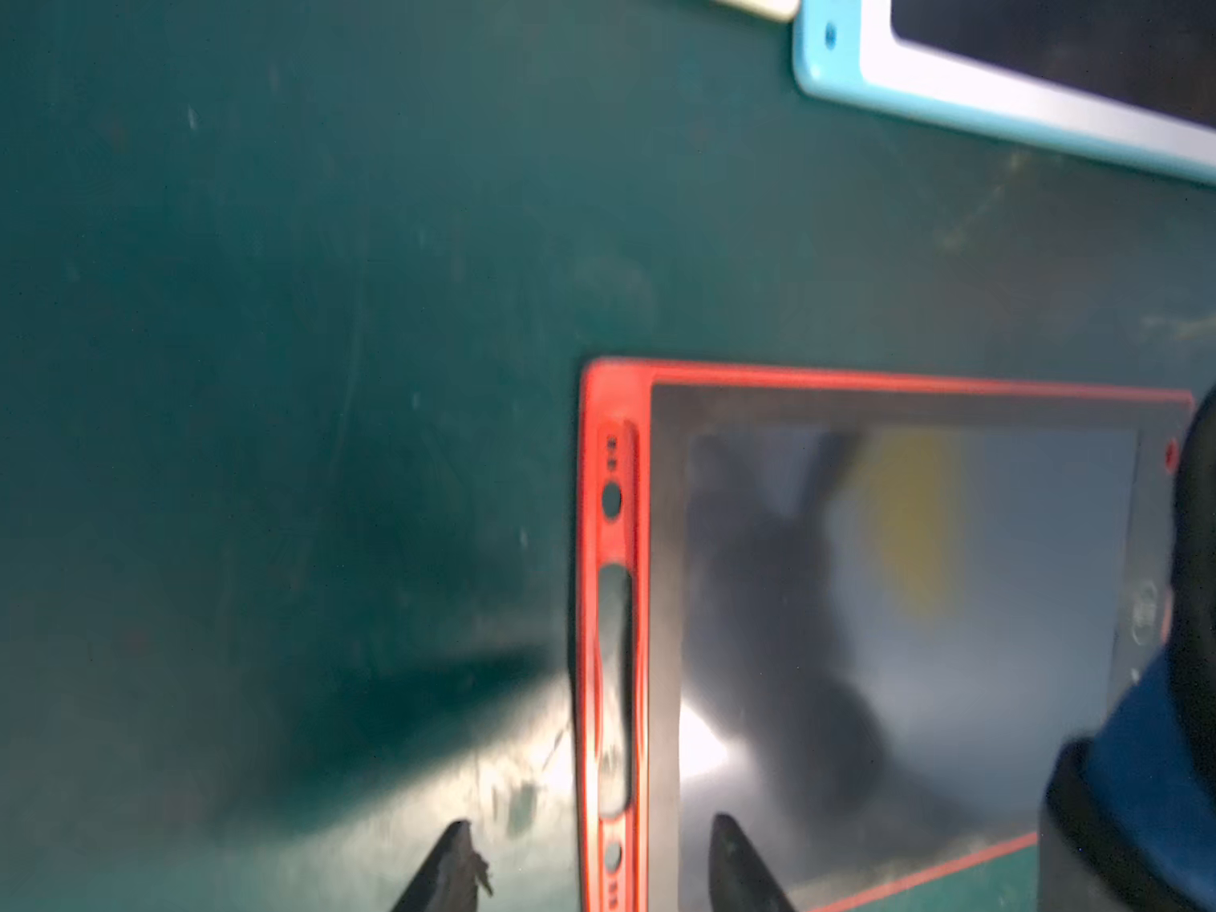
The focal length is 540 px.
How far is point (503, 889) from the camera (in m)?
0.125
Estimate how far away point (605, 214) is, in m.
0.113
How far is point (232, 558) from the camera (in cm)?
9.9
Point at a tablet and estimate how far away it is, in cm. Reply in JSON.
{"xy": [869, 566], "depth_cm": 14.7}
